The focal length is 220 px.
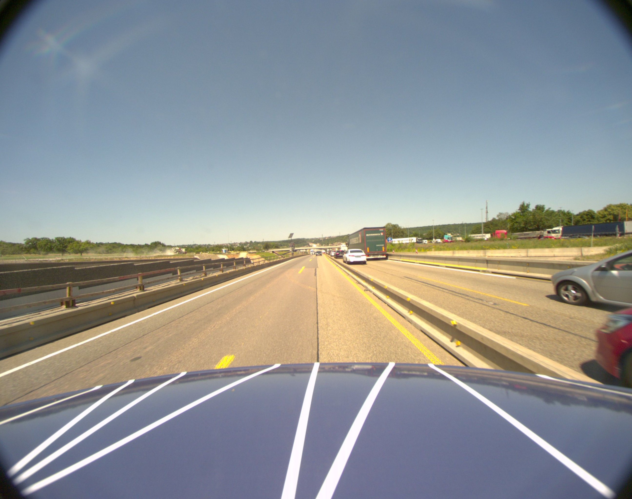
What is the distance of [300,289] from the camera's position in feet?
30.3

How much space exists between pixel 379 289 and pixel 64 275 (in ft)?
144

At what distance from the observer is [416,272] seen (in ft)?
46.3

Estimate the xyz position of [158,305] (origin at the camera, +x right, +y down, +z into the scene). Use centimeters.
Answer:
(-519, 176, 725)

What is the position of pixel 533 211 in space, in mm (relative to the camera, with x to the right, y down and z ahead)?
(64609, -12072, 66298)

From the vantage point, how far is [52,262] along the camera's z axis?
226 feet

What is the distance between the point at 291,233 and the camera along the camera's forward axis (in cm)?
5770

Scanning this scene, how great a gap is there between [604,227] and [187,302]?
308ft

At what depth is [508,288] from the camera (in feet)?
26.7

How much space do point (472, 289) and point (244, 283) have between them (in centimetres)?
1064

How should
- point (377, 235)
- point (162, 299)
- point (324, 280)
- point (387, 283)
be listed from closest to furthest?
point (162, 299) → point (387, 283) → point (324, 280) → point (377, 235)

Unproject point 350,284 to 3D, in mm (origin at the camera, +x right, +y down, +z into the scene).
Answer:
(1527, 1497, 10074)

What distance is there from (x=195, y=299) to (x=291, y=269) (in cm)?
1132

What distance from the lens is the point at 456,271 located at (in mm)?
13414

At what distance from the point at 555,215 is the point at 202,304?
88.5m

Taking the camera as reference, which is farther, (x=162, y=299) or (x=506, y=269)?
(x=506, y=269)

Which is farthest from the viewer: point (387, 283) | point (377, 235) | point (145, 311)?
point (377, 235)

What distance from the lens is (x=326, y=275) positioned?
545 inches

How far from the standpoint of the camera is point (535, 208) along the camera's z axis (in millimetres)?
76737

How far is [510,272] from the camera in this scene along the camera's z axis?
10.2m

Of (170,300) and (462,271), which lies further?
(462,271)

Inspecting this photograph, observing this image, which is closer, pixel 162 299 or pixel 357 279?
pixel 162 299

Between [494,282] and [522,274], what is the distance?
1427 millimetres
